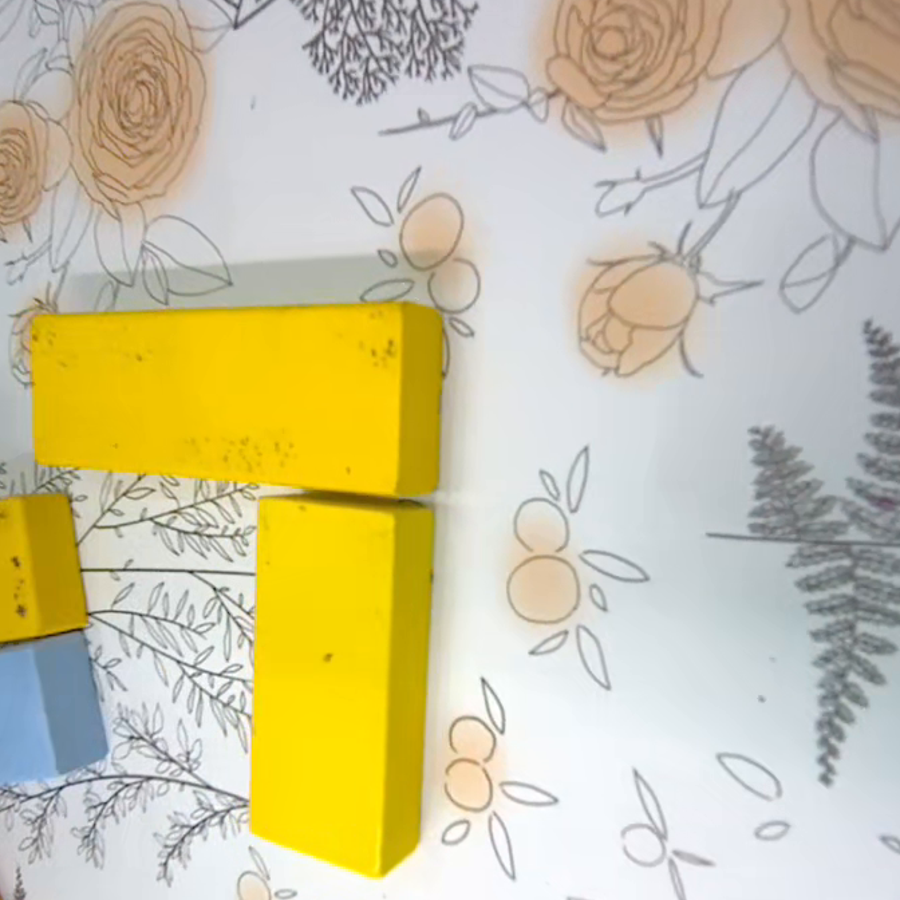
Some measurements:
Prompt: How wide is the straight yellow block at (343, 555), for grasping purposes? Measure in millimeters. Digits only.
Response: 32

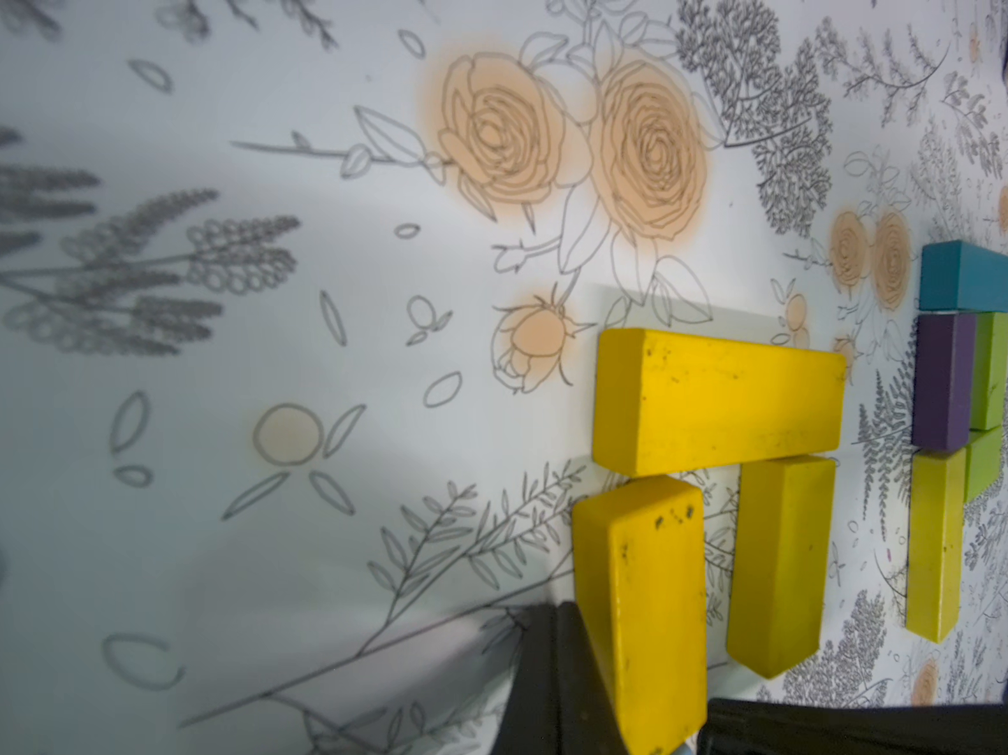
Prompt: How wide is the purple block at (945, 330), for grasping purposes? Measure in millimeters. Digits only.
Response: 27

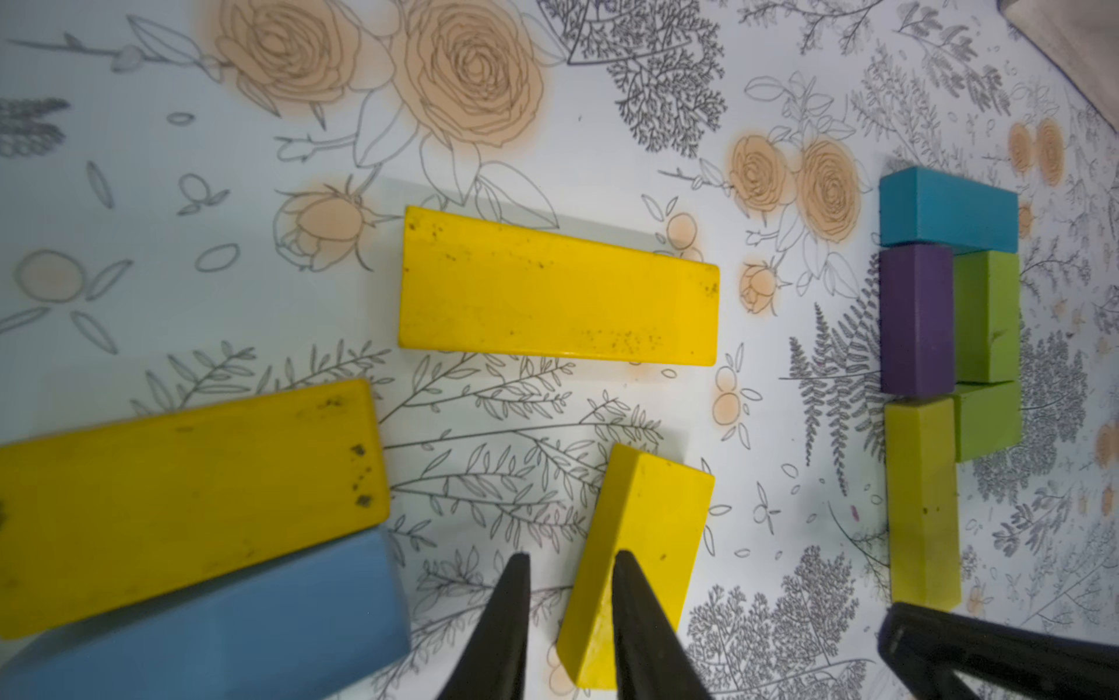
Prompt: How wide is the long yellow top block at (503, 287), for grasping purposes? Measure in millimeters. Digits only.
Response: 29

